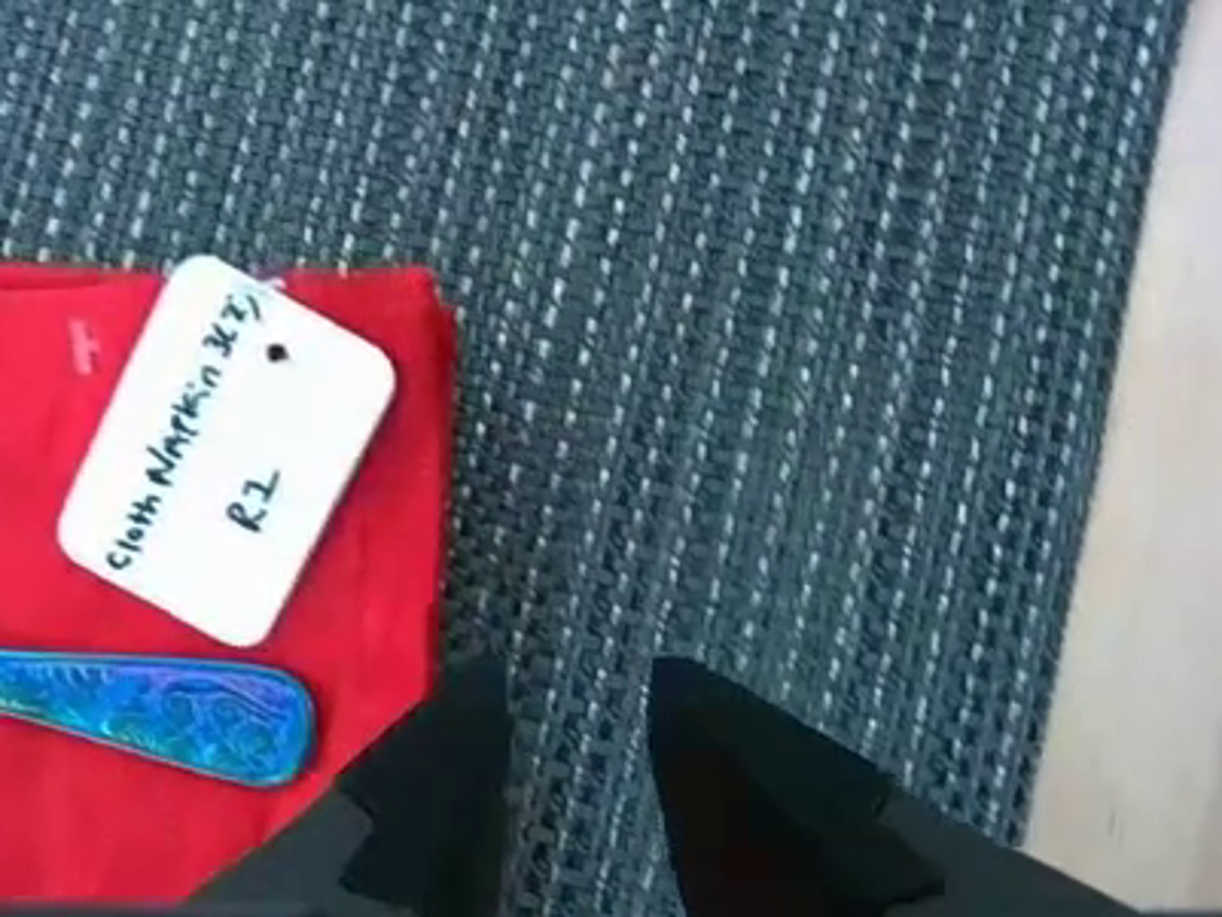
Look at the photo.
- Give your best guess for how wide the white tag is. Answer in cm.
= 3.6
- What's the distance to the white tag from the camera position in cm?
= 14.5
